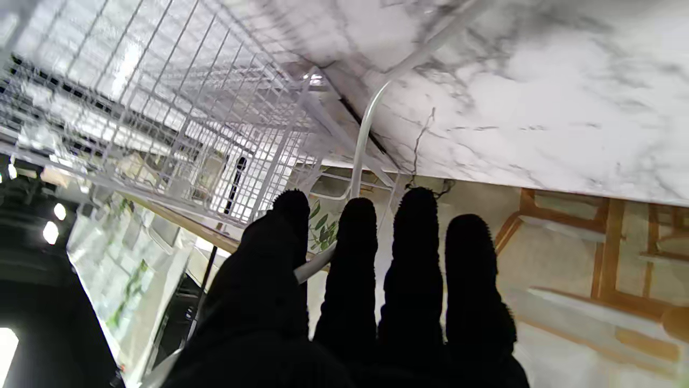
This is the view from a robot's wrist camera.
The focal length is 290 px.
Out of point [167, 233] and point [35, 239], the one further from the camera is point [35, 239].
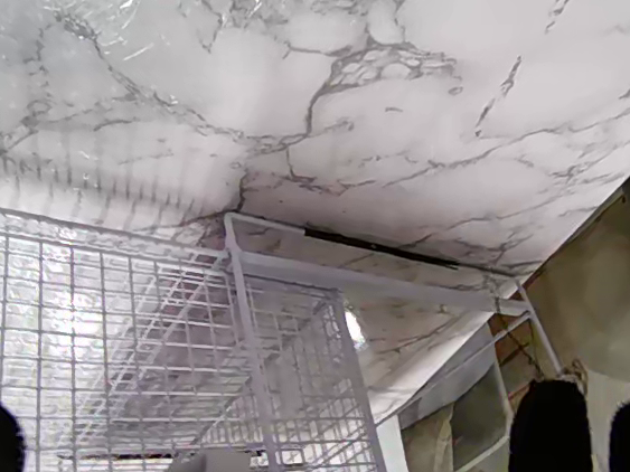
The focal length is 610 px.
Out of point [203, 157] and point [92, 413], the one further from the camera is point [92, 413].
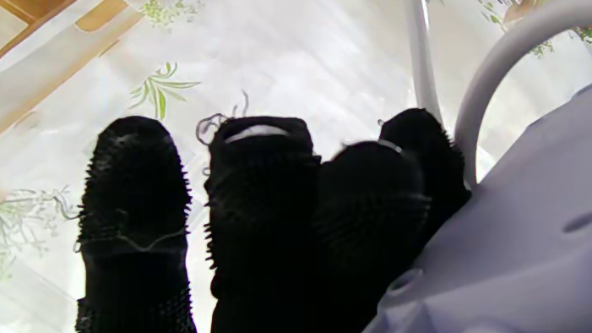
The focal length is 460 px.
Out of point [504, 104] and point [94, 40], the one further from the camera is point [504, 104].
